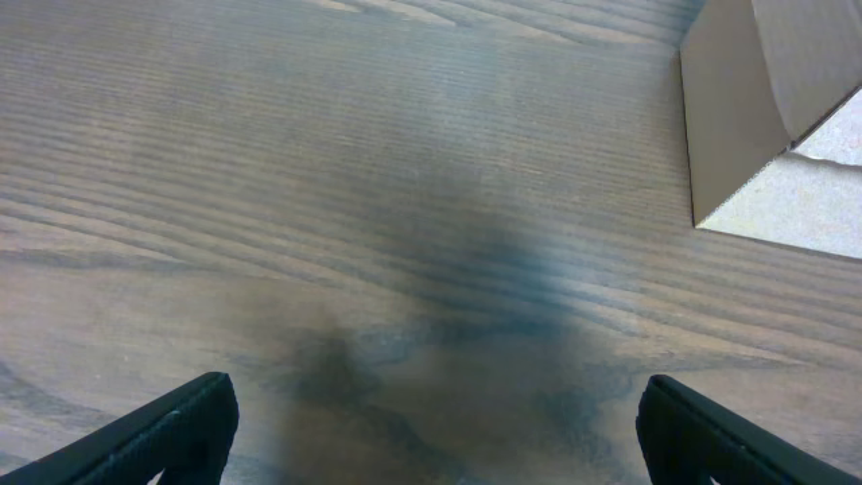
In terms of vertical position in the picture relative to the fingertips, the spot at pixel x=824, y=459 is further down.
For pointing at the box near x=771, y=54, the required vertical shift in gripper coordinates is up.
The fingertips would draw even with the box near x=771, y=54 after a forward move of 11 cm.
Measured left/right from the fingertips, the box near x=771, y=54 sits 13 cm to the right.
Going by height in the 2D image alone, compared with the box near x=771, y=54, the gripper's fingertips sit lower.
